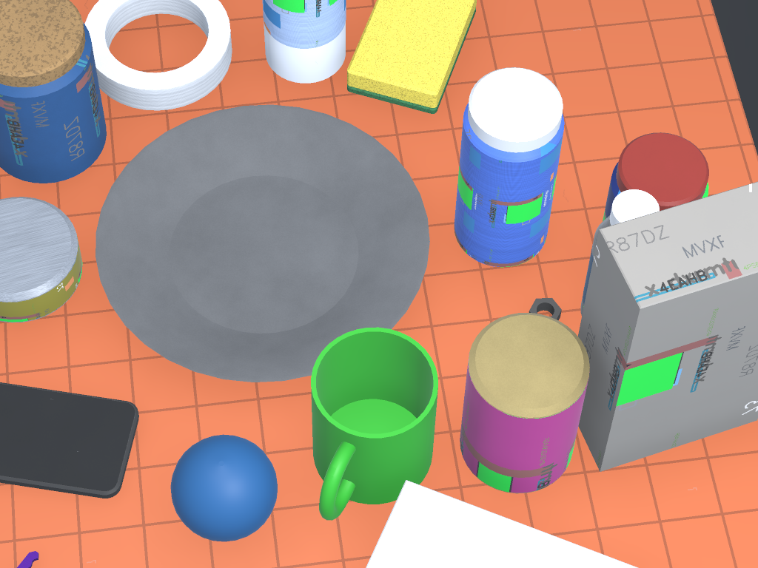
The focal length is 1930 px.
Give me the depth of point <143, 44>. [metres] Roughly is fine. Just the number.
1.4

Find out if the plate @ <260, 241> is farther than 0.8 meters from the camera
Answer yes or no.
Yes.

How far away does the jar @ <508, 166> sit from the point where this was shot in metres? Roughly is fine. Just the number.
1.2

Estimate the camera's range to the mug @ <371, 401>. [metres] Roughly is fine. Just the number.
1.3

The ball @ <223, 488> closer than 0.76 meters to the lens? Answer yes or no.
No.

Compute the depth of point <42, 205> in camera coordinates. [metres] Roughly is fine. Just the number.
1.3

Is point <394, 386> nearer than 2.2 meters to the camera or not? Answer yes or no.
Yes.

So how far away from us is point <7, 392> in this picture in metres? Roughly is fine. Just the number.
1.3

